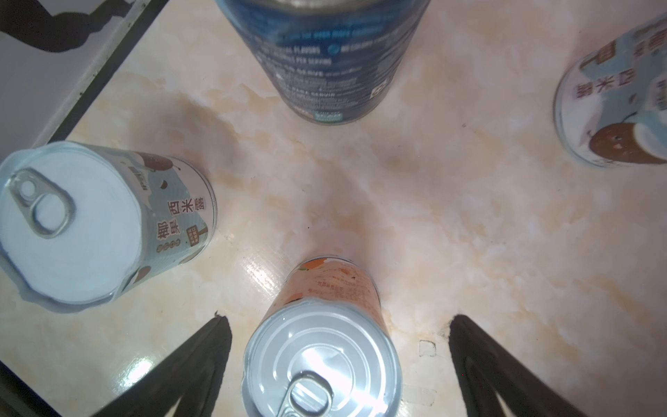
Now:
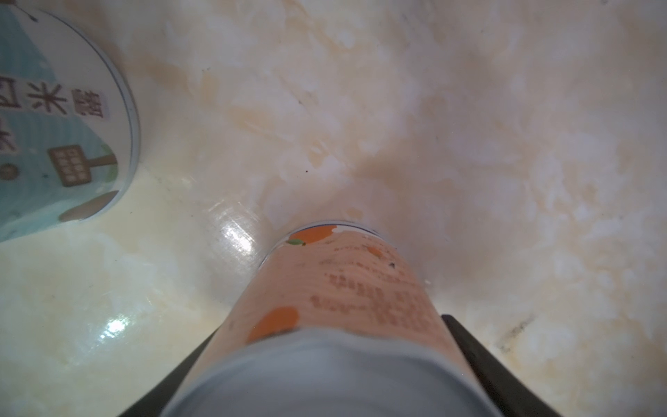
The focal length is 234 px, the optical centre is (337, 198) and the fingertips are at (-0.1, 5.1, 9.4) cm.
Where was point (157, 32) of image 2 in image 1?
[228, 161]
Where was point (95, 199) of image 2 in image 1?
[196, 251]
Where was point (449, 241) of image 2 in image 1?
[396, 264]
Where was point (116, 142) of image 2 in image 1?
[208, 220]
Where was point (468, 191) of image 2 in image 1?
[404, 232]
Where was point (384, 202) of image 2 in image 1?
[354, 242]
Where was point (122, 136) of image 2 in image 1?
[210, 216]
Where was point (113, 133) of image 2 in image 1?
[207, 216]
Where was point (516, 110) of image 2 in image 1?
[425, 185]
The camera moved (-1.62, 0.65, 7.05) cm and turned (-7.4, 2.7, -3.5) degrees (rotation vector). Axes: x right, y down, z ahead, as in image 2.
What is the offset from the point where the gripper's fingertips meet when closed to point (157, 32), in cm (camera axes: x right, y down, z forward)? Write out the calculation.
Same point in image 1: (228, 161)
Lens distortion: small
Without the rotation = (228, 161) rotated by (7.4, -2.7, 3.5) degrees = (214, 121)
Disparity in y = 121 - 32 = 89 px
Pixels from centre = 121 - 198 = -77 px
Depth = (focal length * move down - pixels from centre * move ahead) / disparity = (234 * 0.65 - (-77) * 7.05) / 89 = (152.1 - (-542.85)) / 89 = 694.95 / 89 = 7.8 cm
Right of the camera ~ -6.0 cm
Down from the camera ~ -5.2 cm
From the fingertips = (right, down, depth) - fingertips = (-6.0, -5.2, 7.8) - (-0.1, 5.1, 9.4) = (-5.9, -10.3, -1.6) cm
If I closed now, would that point be between the fingertips? no
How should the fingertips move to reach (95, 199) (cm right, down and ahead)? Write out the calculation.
Same point in image 1: (196, 251)
Lens distortion: small
Without the rotation = (196, 251) rotated by (7.4, -2.7, 3.5) degrees = (181, 212)
Disparity in x = 181 - 95 = 86 px
Pixels from centre = 181 - 337 = -156 px
Depth = (focal length * move right - pixels from centre * move ahead) / disparity = (234 * (-1.62) - (-156) * 7.05) / 86 = (-379.08 - (-1099.8)) / 86 = 720.72 / 86 = 8.4 cm
Right of the camera = (x - centre x) * depth / focal length = (95 - 337) * 8.4 / 234 = -8.7 cm
Down from the camera = (y - centre y) * depth / focal length = (199 - 198) * 8.4 / 234 = 0.0 cm
From the fingertips = (right, down, depth) - fingertips = (-8.7, 0.0, 8.4) - (-0.1, 5.1, 9.4) = (-8.6, -5.1, -1.0) cm
If I closed now, would that point be between the fingertips? no
